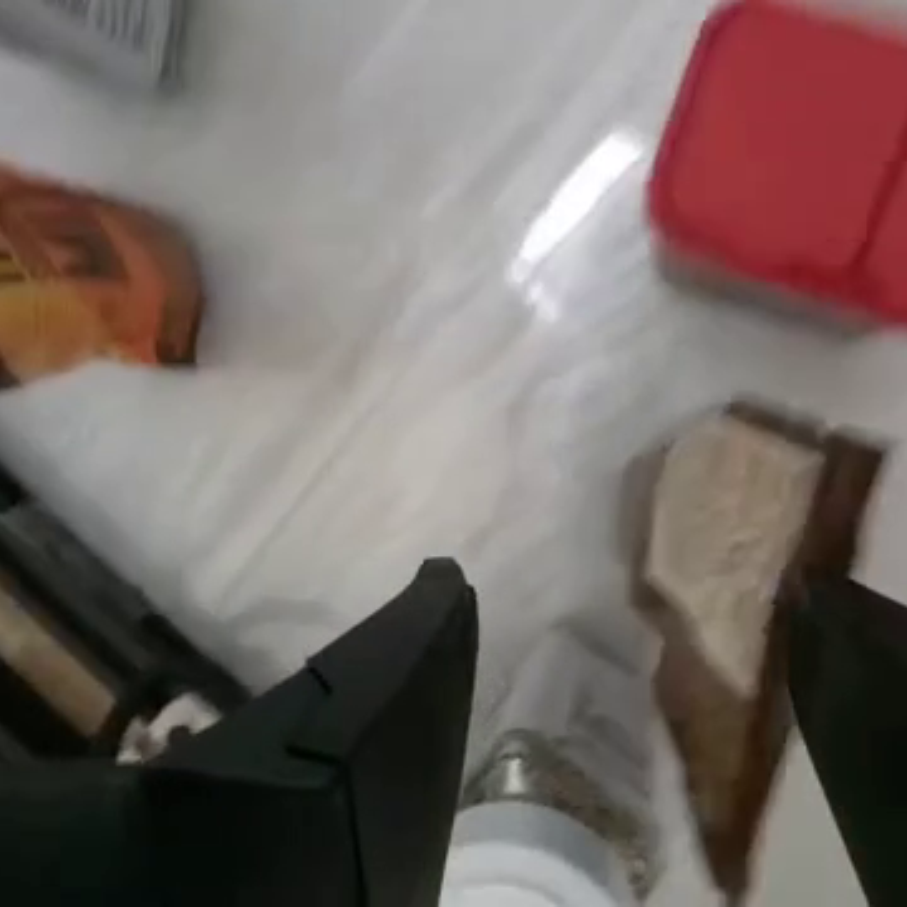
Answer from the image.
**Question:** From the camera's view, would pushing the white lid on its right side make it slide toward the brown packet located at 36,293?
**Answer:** Yes

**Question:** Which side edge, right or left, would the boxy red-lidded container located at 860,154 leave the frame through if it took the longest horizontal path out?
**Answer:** Left

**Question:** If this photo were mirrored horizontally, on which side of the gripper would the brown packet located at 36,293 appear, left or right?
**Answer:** Right

